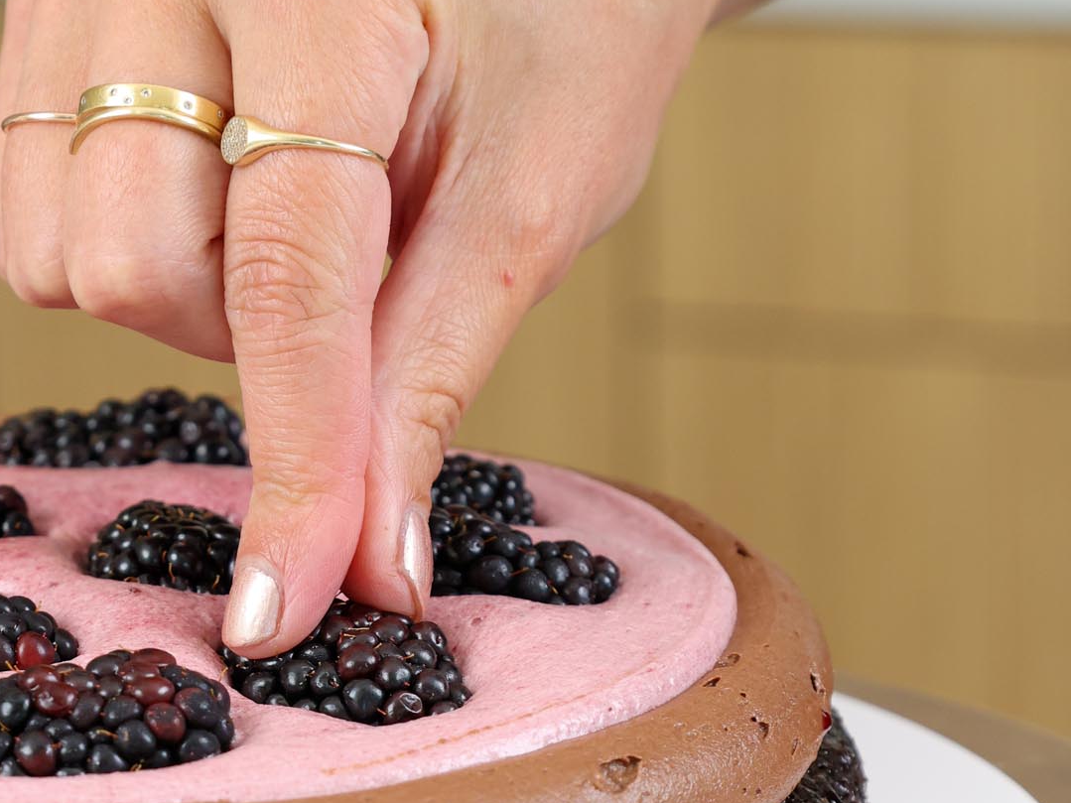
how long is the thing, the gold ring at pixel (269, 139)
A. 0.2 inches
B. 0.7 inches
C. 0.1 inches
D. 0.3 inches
B.

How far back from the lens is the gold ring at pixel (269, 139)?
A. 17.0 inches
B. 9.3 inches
A.

